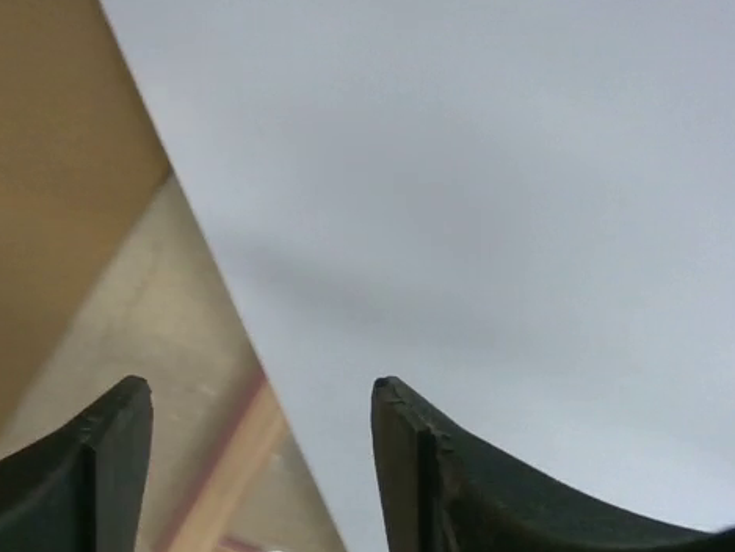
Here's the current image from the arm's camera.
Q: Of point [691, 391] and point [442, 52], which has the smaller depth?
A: point [442, 52]
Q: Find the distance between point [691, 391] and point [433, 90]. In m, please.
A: 0.159
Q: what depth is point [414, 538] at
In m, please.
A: 0.108
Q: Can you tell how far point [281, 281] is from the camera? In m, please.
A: 0.235
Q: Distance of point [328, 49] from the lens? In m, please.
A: 0.220
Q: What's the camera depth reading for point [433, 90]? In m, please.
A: 0.231
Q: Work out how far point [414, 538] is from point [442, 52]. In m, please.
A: 0.166
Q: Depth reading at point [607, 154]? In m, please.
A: 0.251
